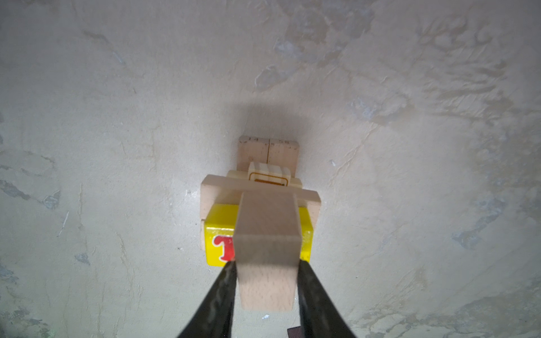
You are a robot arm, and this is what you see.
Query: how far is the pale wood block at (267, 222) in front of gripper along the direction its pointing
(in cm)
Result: Roughly 0.5 centimetres.
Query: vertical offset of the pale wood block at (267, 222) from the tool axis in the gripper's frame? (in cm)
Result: Up 2.7 centimetres.
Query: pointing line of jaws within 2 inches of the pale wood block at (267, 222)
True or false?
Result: True
